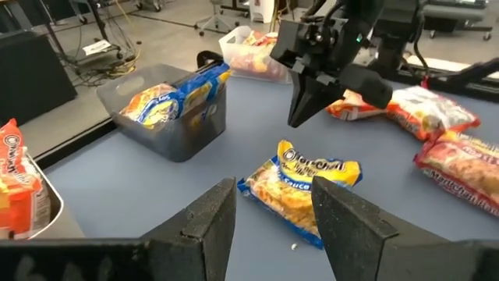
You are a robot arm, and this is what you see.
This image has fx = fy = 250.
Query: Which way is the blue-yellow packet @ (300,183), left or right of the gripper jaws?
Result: right
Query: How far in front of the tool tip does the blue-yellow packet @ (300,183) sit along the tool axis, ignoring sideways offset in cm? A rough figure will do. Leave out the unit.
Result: 17
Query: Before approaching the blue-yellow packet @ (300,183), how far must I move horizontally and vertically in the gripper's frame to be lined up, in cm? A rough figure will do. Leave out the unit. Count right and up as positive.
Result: [5, -9]
